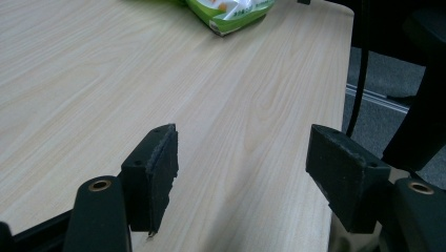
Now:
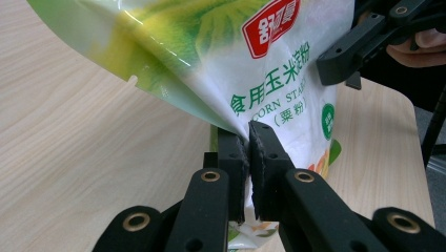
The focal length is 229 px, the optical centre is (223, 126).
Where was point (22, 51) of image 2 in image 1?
out of view
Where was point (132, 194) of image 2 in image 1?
[125, 56]
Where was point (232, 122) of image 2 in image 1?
out of view
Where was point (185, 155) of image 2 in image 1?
[163, 38]
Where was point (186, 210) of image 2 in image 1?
on the gripper
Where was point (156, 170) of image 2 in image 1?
[142, 45]
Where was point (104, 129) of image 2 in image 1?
[103, 26]
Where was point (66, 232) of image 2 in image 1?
[83, 72]
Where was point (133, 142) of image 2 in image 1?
[125, 32]
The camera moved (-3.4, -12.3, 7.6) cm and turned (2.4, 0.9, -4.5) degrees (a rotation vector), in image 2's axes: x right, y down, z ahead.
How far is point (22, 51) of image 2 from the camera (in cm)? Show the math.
Same point in image 1: out of view, so can't triangulate
Depth: about 25.1 cm
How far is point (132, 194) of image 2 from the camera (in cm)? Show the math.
Same point in image 1: (125, 56)
Lens distortion: small
Without the rotation = (125, 56) rotated by (-2.4, -0.9, 4.5) degrees = (127, 58)
Disparity in y = 58 - 194 = -136 px
Pixels from centre = 58 - 126 = -68 px
Depth = (focal length * move down - pixels from centre * move ahead) / disparity = (229 * (-12.3) - (-68) * 7.6) / (-136) = (-2816.7 - (-516.8)) / (-136) = -2299.9 / (-136) = 16.9 cm
